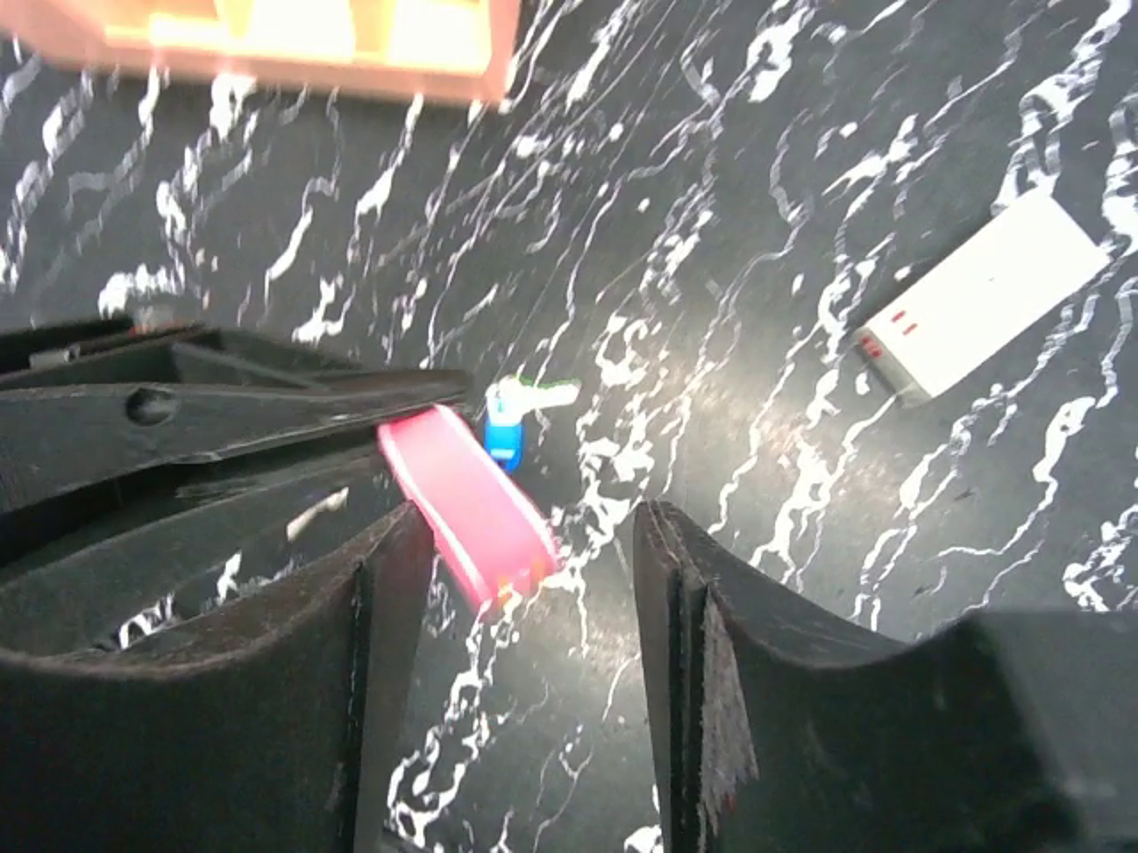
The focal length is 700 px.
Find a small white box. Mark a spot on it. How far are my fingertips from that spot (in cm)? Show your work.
Where the fingertips would meet: at (532, 512), depth ≈ 14.9 cm
Small white box: at (1028, 258), depth ≈ 36.0 cm
Forward = object depth - fingertip depth = 36.0 - 14.9 = 21.1 cm
Right of the fingertips ≈ 24.7 cm
Down from the fingertips ≈ -10.8 cm
Total distance = √(forward² + right² + down²) = √(21.1² + 24.7² + (-10.8)²) = 34.2 cm
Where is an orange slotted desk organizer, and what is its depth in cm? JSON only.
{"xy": [404, 48], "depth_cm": 44.0}
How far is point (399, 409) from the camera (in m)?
0.180
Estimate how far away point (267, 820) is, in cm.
6.8
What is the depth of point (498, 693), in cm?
42.6
